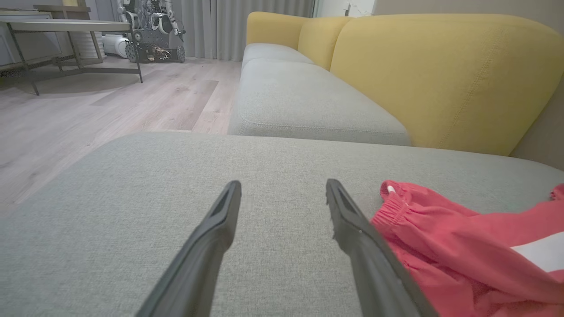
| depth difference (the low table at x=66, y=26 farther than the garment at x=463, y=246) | 1.149 m. |
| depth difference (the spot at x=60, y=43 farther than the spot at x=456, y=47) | 1.290 m. |
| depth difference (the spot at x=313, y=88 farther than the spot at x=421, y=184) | 0.503 m. |
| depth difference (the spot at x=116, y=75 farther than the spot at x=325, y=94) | 1.260 m. |
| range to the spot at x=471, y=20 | 0.567 m. |
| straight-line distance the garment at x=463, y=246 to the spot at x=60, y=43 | 3.047 m. |
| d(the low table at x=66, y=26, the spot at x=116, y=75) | 0.728 m. |
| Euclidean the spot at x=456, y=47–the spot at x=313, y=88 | 0.445 m. |
